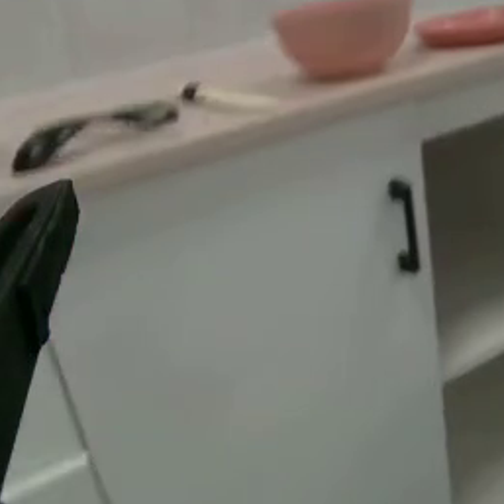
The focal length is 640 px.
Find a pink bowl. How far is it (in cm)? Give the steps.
Position in the image: (342, 36)
Endpoints: (283, 49), (407, 27)
Size in pixels = √((407 − 283)² + (49 − 27)²) = 126 px
Physical size ≈ 12.6 cm
Distance from the camera = focal length × physical size / size in pixels = 640 × 12.6 / 126 = 64.0 cm
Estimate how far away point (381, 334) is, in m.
0.696
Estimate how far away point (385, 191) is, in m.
0.651
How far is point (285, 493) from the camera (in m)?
0.687
